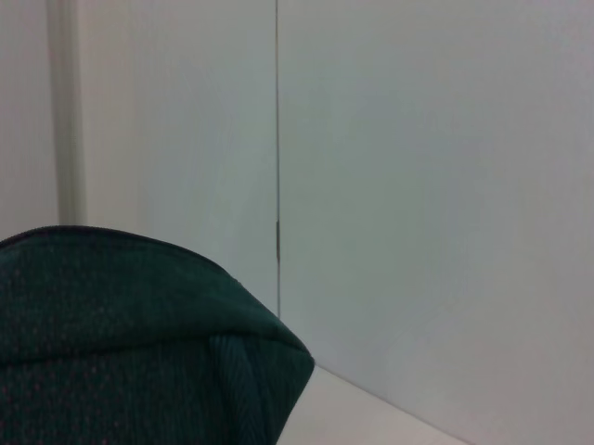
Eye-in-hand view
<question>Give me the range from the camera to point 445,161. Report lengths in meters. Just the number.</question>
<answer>0.41</answer>
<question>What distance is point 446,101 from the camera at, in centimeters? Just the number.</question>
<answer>40</answer>
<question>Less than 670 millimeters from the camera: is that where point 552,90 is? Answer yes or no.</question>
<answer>Yes</answer>
